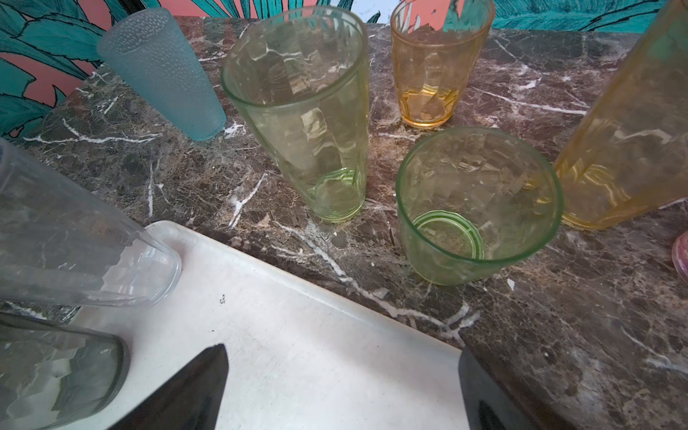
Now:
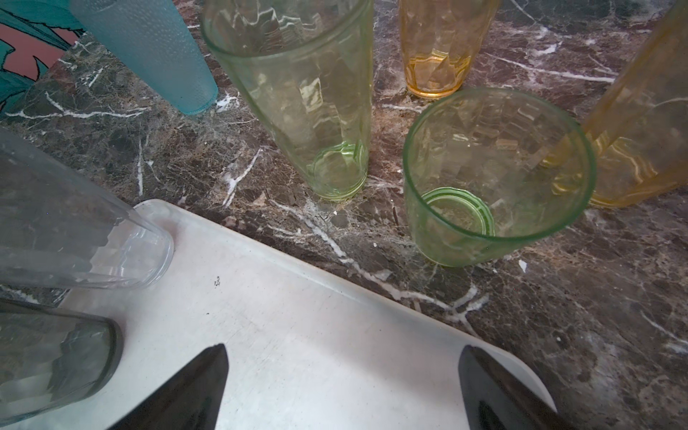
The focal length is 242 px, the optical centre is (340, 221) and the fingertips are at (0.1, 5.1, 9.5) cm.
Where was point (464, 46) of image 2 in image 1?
[452, 81]
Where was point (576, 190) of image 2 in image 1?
[550, 215]
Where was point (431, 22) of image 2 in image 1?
[421, 61]
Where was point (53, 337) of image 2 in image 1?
[64, 353]
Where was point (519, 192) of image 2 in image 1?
[504, 215]
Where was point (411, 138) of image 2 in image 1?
[403, 168]
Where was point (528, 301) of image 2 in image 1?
[516, 318]
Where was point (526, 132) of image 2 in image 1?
[508, 159]
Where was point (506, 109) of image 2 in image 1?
[488, 144]
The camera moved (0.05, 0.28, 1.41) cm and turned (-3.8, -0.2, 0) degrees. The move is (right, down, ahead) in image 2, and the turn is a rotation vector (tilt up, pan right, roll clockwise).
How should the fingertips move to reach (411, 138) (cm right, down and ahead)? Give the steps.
Same point in image 1: (403, 168)
Lens distortion: small, but non-square pixels can throw off triangulation
Estimated depth ≈ 13.0 cm
Right of the camera ≈ 3.8 cm
Down from the camera ≈ -4.2 cm
From the fingertips = (right, down, depth) − fingertips = (3.8, -4.2, 13.0) − (0.1, 5.1, 9.5) = (3.7, -9.3, 3.5) cm
Would the fingertips close on that exact spot? no
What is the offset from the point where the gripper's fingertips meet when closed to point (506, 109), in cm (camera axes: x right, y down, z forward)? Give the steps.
Same point in image 1: (488, 144)
Lens distortion: small, but non-square pixels can throw off triangulation
Estimated depth ≈ 13.3 cm
Right of the camera ≈ 9.2 cm
Down from the camera ≈ -5.7 cm
From the fingertips = (right, down, depth) − fingertips = (9.2, -5.7, 13.3) − (0.1, 5.1, 9.5) = (9.1, -10.8, 3.8) cm
Would the fingertips close on that exact spot? no
